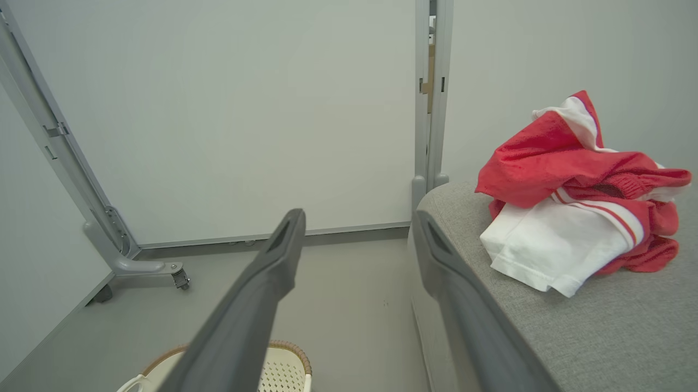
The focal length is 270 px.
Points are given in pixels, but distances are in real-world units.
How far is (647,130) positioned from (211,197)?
1.284 m

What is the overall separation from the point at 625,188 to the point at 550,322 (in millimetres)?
143

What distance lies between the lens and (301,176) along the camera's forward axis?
778mm

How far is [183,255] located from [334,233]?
547mm

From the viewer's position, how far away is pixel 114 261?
76.3cm

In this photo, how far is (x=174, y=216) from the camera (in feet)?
2.769

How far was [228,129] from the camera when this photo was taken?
0.715m

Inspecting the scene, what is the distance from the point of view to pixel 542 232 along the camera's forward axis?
0.273 m

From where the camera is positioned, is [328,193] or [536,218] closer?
[536,218]

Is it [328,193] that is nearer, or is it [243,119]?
[243,119]

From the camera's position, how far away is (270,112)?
69.5 centimetres

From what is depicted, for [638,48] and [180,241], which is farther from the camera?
[180,241]

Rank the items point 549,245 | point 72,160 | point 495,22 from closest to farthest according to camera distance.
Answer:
1. point 549,245
2. point 495,22
3. point 72,160

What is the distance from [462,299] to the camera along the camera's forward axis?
0.069 meters

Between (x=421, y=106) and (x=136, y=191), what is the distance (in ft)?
2.862

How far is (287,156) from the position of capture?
2.465ft

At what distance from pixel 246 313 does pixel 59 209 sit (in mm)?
908

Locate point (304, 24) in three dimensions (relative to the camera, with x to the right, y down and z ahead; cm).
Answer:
(-10.1, -39.2, 60.3)

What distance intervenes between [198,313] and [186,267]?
239 millimetres

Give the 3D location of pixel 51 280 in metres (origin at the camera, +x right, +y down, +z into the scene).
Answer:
(-0.717, 0.205, 0.608)

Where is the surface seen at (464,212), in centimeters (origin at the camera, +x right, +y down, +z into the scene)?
(17.8, 2.6, 40.7)

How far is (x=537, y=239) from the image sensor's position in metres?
0.271

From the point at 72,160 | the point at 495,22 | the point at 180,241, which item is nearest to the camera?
the point at 495,22
